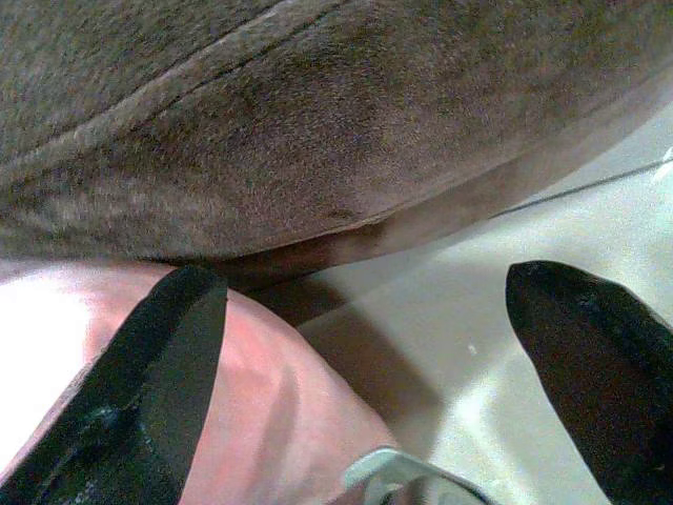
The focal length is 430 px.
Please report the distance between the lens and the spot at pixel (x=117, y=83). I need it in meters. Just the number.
0.096
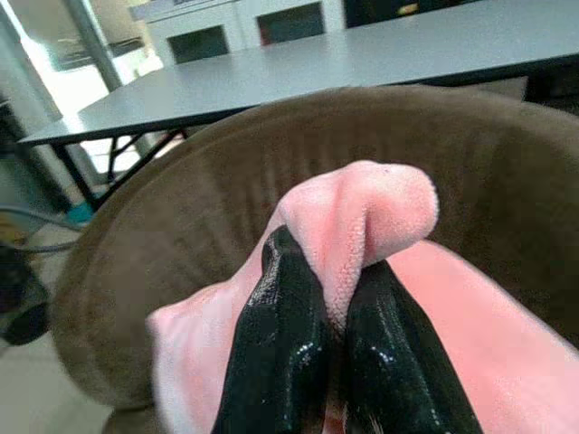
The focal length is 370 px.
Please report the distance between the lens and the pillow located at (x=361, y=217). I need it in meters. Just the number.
0.068
